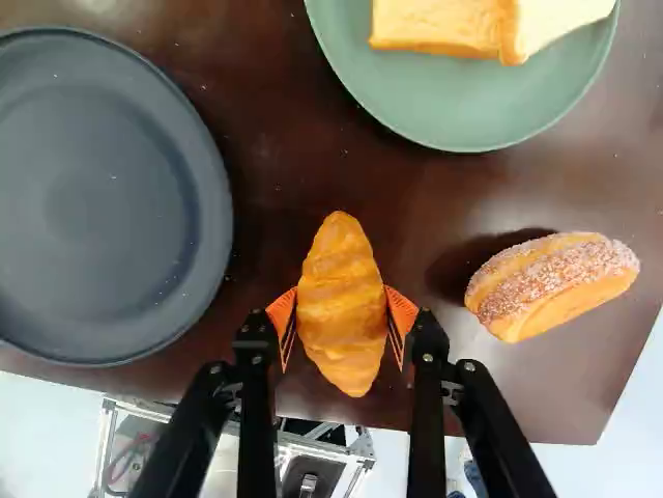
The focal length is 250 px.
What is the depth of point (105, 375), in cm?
22.2
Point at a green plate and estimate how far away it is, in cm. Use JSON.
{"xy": [456, 115], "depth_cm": 19.9}
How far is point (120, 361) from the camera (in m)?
0.206
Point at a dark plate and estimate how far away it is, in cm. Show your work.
Pixel: (98, 198)
Endpoints: (117, 45), (117, 364)
Size in the image = 364 − 45 = 319 px
Physical size ≈ 24.5 cm
Depth = focal length × physical size ÷ size in the image = 250 × 24.5 ÷ 319 = 19.2 cm
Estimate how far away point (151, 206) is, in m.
0.195
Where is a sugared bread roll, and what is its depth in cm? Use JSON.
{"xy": [554, 285], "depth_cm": 17.9}
